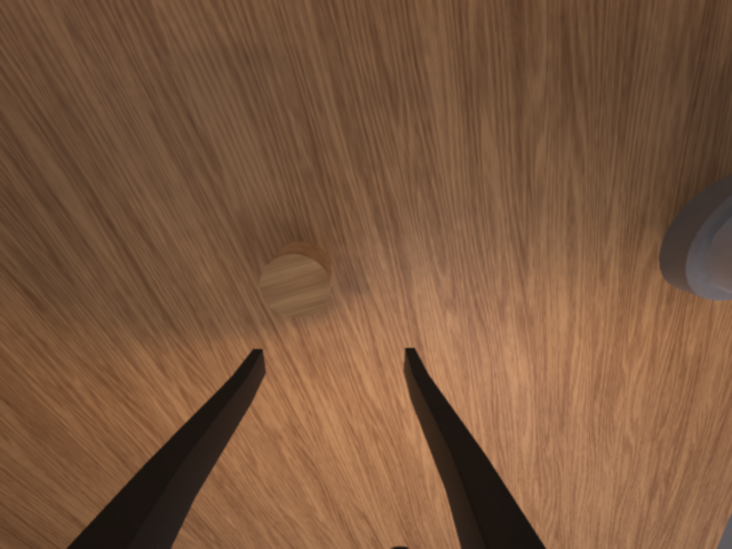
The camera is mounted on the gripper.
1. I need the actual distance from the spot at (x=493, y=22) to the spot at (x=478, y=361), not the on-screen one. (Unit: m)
0.227 metres
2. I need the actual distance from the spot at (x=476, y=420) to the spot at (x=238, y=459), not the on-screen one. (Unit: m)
0.228 metres
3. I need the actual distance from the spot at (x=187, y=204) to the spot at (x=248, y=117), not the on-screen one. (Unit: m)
0.066 metres
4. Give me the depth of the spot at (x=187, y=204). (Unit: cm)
16.5 centimetres
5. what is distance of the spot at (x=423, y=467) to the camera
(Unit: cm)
26.9 centimetres
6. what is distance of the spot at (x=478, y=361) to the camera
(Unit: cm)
22.4 centimetres
